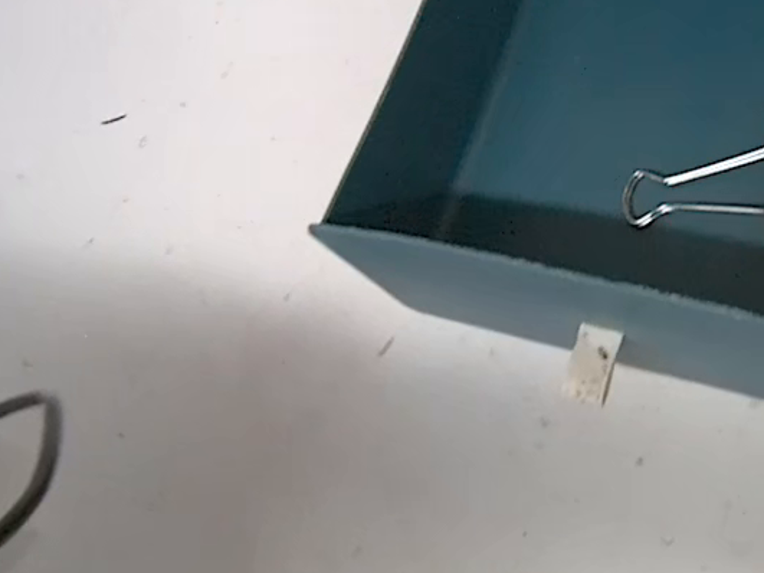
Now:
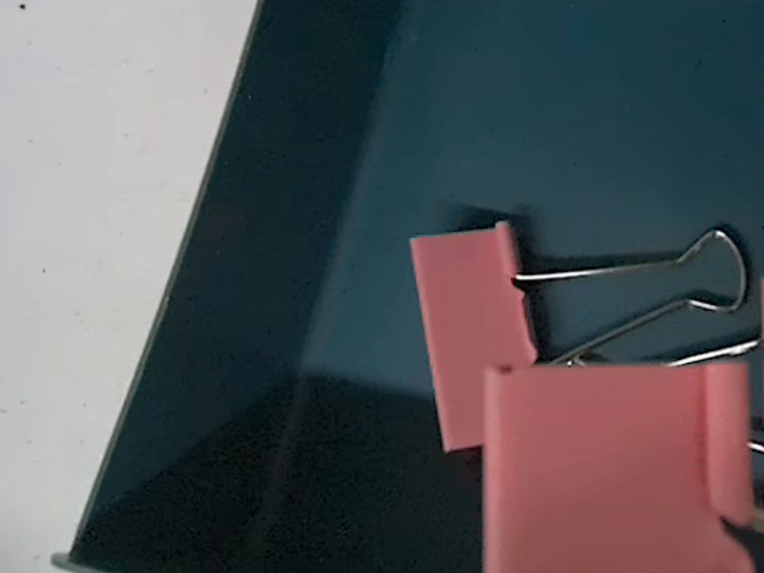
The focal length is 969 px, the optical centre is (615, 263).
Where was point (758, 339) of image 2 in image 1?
out of view
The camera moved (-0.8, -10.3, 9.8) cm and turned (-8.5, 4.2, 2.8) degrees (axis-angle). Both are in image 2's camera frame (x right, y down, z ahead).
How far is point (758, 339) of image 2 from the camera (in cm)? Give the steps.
Same point in image 1: out of view, so can't triangulate
Depth by eye ≈ 23.3 cm
